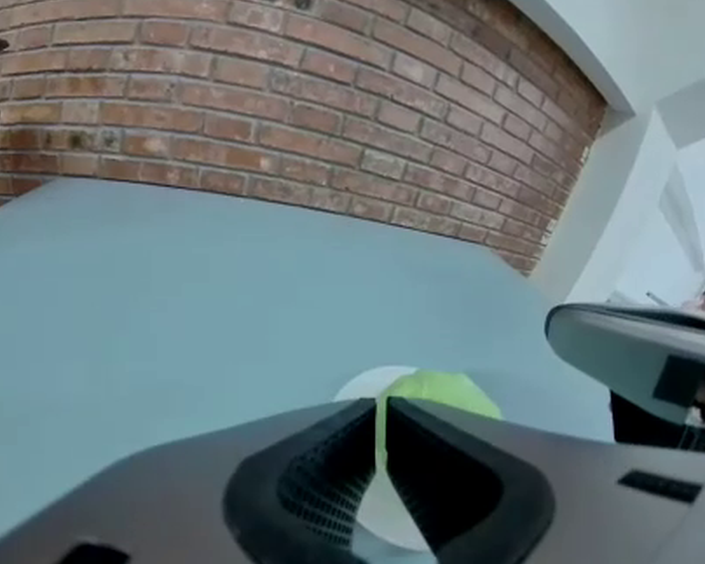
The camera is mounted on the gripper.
1. what is distance of the spot at pixel (540,178) to the camera
I need it in centimeters.
71.2
2. How far apart are the spot at pixel (510,308) and the spot at pixel (536,95) in real space, point to point, in centimeters?
65.4
3. Work out whether the spot at pixel (585,203) or the spot at pixel (536,95) is the more distant one.
spot at pixel (585,203)
4. Find the distance between the spot at pixel (510,308) and the camera. I need it in centimeters.
43.4
5. Which of these is closer to the viewer: the spot at pixel (314,231) or the spot at pixel (522,189)?
spot at pixel (314,231)
6. Find the depth of the spot at pixel (299,364). I need it in centimeters.
22.8
7. Distance, the spot at pixel (314,231) to the spot at pixel (585,203), in centimeters?
96.0
